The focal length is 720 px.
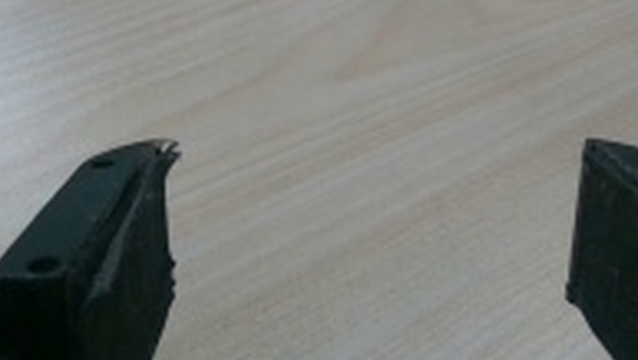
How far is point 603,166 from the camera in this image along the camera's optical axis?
9.6cm

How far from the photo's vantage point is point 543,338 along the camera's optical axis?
14.7cm

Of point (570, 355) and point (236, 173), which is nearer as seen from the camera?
point (570, 355)

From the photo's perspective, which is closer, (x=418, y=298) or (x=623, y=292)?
(x=623, y=292)

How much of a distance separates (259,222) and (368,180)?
0.03 metres

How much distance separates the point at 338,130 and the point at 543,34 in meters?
0.08

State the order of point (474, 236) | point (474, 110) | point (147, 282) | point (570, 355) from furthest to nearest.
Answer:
point (474, 110)
point (474, 236)
point (570, 355)
point (147, 282)

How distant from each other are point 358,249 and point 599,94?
0.307 feet

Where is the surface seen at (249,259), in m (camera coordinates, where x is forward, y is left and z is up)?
(0.161, 0.015, -0.017)

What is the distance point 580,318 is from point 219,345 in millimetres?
74

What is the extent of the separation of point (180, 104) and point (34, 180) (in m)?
0.04

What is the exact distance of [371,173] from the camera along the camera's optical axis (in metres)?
0.18

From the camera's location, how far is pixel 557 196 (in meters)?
0.18

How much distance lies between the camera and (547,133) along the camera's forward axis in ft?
0.63

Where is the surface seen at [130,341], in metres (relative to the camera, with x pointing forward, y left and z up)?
(0.082, 0.021, -0.018)

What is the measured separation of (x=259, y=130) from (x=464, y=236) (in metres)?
0.06

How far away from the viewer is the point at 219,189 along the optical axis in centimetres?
17.6

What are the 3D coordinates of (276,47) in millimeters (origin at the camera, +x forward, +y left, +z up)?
(221, 13, 41)

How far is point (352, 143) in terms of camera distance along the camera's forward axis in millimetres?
189

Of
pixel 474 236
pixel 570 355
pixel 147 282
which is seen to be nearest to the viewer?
pixel 147 282

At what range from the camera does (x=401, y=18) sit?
0.23 m

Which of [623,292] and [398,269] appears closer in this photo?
[623,292]

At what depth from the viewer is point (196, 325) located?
14.8 centimetres
